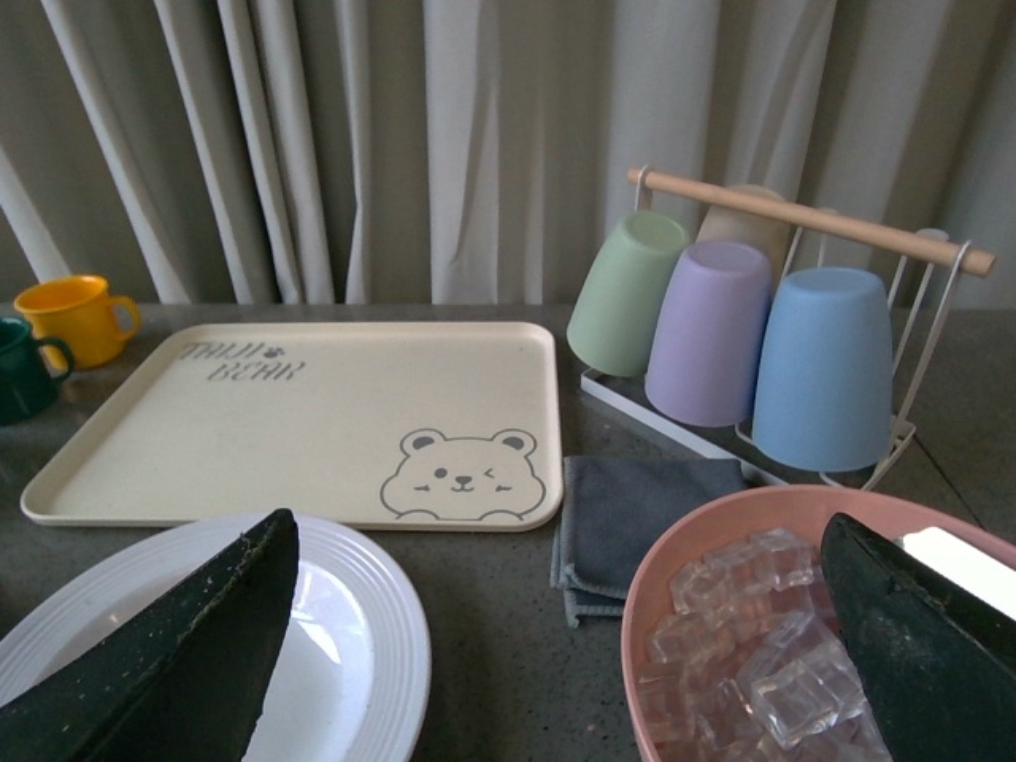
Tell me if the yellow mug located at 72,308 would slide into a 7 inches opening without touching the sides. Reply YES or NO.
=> YES
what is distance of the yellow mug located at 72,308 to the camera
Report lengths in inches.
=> About 22.1 inches from the camera.
